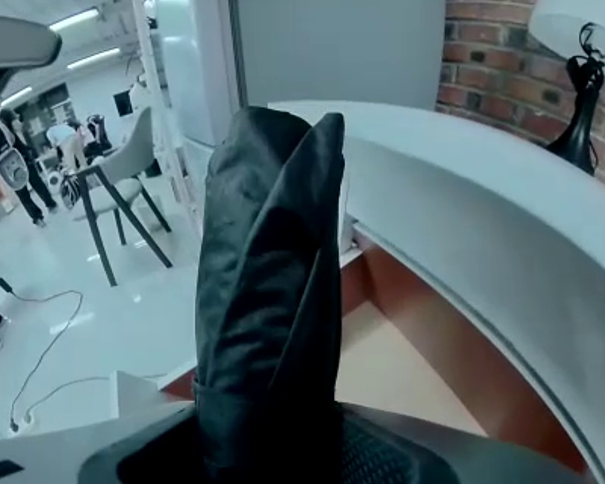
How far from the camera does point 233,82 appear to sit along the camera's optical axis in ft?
0.94

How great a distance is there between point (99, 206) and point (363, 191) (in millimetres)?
1087

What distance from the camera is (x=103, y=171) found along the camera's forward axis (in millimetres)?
718

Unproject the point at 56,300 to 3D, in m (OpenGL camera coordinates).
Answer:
(-1.458, -0.264, -0.878)

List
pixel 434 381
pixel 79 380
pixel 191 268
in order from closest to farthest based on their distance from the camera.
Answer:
pixel 434 381
pixel 79 380
pixel 191 268

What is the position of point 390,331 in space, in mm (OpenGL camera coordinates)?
(101, -96, -237)

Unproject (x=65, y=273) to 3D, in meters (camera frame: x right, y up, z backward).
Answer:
(-1.598, -0.120, -1.075)

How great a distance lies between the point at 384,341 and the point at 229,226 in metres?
0.22

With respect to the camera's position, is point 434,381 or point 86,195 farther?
point 86,195

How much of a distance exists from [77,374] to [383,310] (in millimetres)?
1140

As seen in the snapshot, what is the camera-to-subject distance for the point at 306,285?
7.2cm

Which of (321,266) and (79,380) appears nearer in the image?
(321,266)

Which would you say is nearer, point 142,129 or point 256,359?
point 256,359

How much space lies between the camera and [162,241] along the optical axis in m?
1.28

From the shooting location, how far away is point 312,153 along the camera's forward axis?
8.4 cm

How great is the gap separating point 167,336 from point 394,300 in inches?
34.74

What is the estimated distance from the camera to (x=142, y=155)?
0.85 metres

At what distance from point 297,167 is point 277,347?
0.197ft

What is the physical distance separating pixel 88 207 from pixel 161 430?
1093mm

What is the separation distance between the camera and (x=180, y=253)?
3.868ft

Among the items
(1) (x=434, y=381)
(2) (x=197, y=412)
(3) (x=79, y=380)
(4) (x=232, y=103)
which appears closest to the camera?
(2) (x=197, y=412)

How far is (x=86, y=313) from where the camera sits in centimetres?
82.0

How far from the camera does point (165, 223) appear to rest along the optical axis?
134.6 cm
